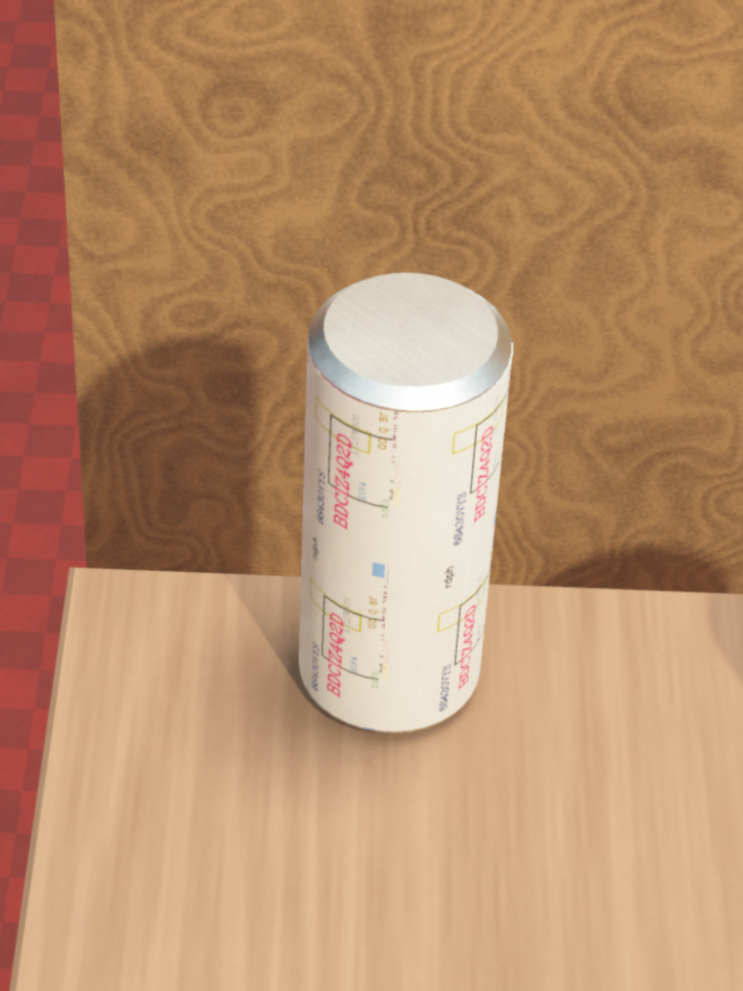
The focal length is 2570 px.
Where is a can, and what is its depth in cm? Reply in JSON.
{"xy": [400, 497], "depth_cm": 66.8}
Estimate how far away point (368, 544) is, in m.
0.682
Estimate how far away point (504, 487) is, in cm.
91.0
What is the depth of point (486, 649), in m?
0.764
